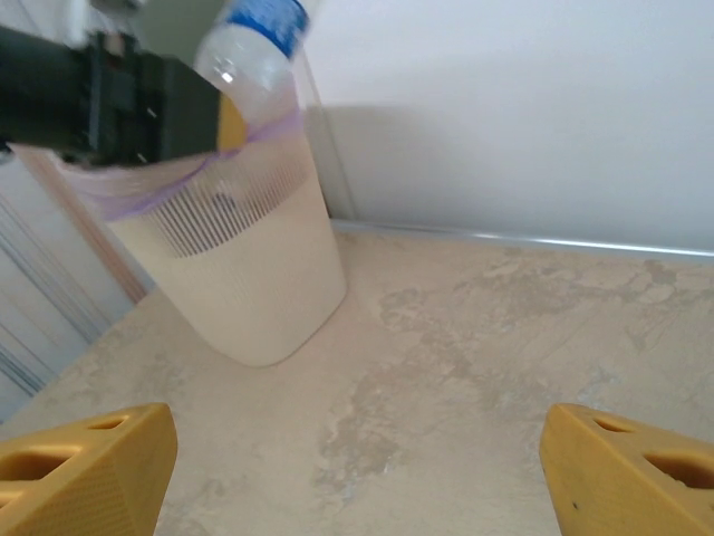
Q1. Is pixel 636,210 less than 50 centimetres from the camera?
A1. No

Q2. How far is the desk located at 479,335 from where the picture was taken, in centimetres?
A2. About 52.6 centimetres

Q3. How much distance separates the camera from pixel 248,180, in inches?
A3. About 17.8 inches

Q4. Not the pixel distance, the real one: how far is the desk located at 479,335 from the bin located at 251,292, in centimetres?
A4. About 27.4 centimetres

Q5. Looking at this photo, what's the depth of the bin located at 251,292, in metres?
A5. About 0.508 metres

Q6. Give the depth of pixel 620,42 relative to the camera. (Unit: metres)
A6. About 0.500 metres

